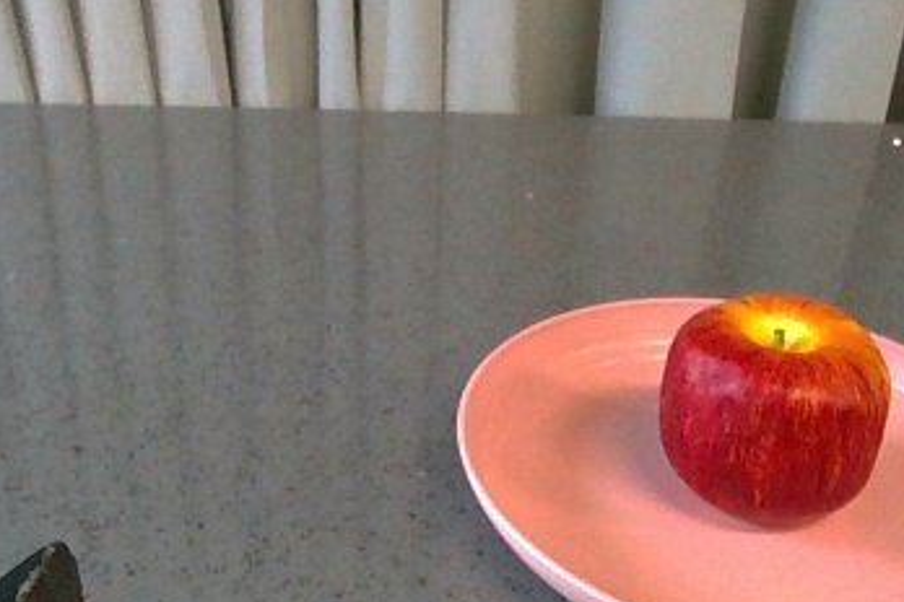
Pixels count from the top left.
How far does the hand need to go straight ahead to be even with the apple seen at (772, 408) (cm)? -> 17.3 centimetres.
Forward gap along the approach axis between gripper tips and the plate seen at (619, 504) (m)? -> 0.197 metres.
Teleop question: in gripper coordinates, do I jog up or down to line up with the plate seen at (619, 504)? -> Down.
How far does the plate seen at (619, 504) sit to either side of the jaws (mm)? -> 63 millimetres right.
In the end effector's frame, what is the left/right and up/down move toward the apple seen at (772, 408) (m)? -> 0.098 metres right, 0.099 metres down.
